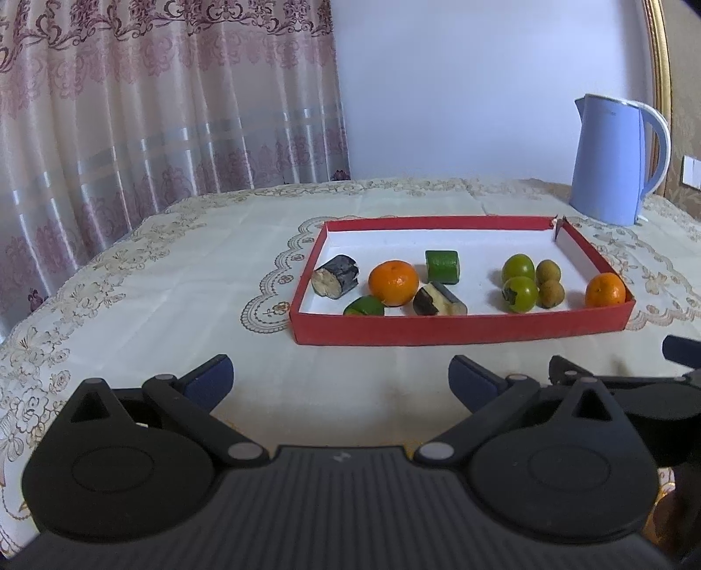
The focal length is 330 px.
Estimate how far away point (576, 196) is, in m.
0.480
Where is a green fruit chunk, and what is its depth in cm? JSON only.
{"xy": [519, 291], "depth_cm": 25.2}
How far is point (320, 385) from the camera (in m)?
0.223
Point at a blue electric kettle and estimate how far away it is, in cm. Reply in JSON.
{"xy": [609, 187], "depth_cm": 40.8}
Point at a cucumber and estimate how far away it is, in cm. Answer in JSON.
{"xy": [441, 262], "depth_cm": 30.1}
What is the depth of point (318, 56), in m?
1.129
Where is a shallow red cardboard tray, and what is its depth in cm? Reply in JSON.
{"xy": [310, 327], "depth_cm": 25.0}
